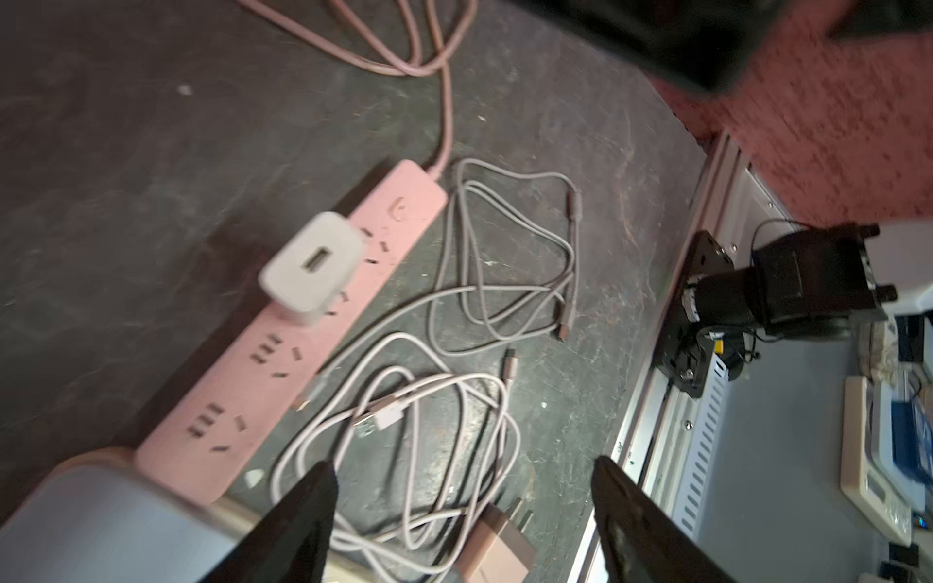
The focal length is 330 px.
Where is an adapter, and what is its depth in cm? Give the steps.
Pixel: (309, 270)
Endpoints: (279, 304), (353, 226)
Apparent size = sqrt((353 - 279)^2 + (304 - 226)^2) = 108 px
Actual size ≈ 4.7 cm
Distance from the camera = focal length * actual size / apparent size = 330 * 4.7 / 108 = 14.4 cm
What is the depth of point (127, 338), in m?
0.185
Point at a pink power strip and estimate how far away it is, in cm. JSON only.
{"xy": [192, 456], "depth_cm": 16.6}
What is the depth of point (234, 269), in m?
0.213
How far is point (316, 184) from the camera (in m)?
0.246
